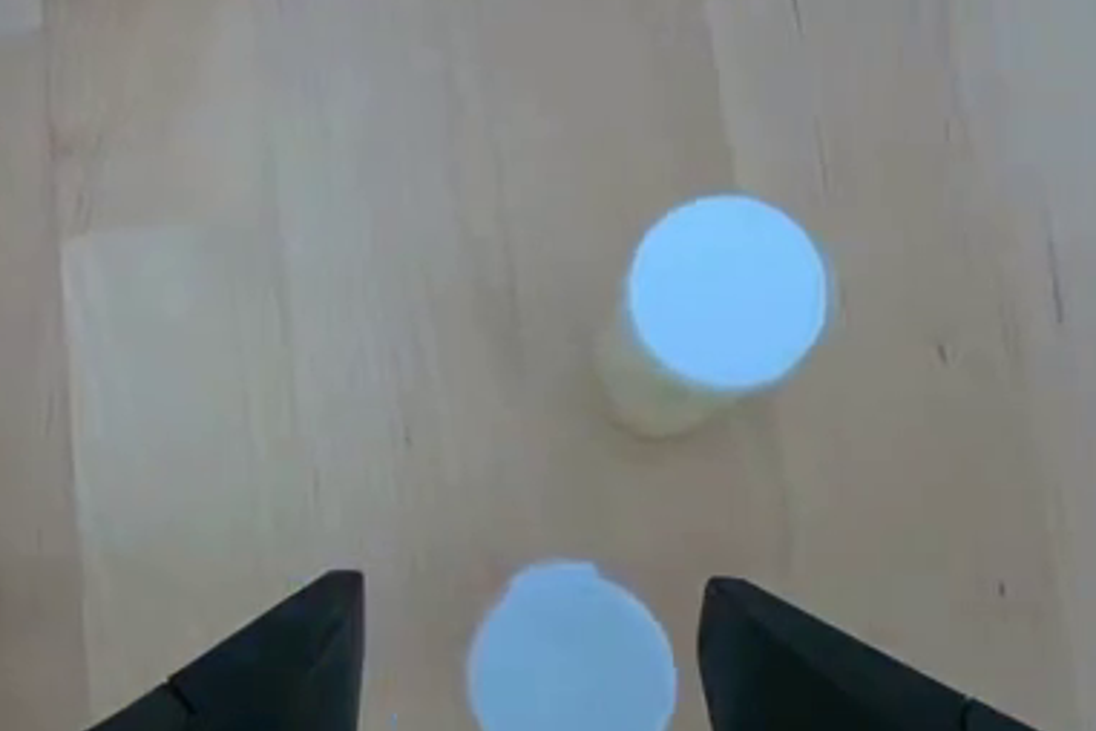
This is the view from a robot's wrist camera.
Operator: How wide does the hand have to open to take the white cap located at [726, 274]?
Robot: about 2.6 centimeters
